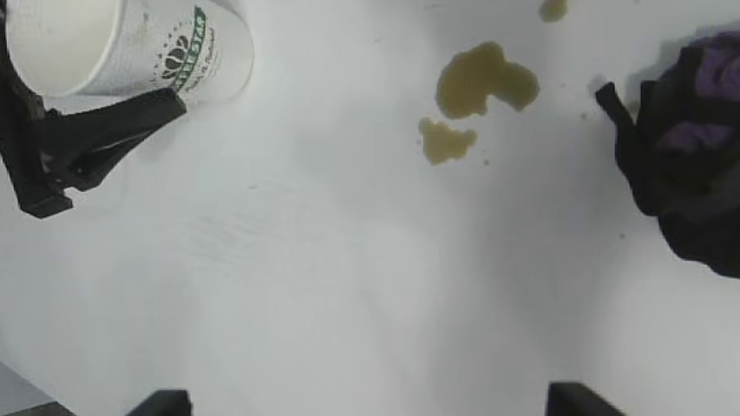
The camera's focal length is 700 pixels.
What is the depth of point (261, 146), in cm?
43.0
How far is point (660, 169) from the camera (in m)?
0.240
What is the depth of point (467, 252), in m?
0.349
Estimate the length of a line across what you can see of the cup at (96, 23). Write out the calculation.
Actual size ≈ 13.3 cm
Opposite edges: (5, 19), (250, 31)
Apparent size = √((250 − 5)² + (31 − 19)²) = 245 px
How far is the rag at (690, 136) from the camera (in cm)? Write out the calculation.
Actual size ≈ 7.6 cm
Opposite edges: (690, 44), (690, 260)
Apparent size = 260 − 44 = 216 px
Depth = focal length × actual size / apparent size = 700 × 7.6 / 216 = 24.6 cm
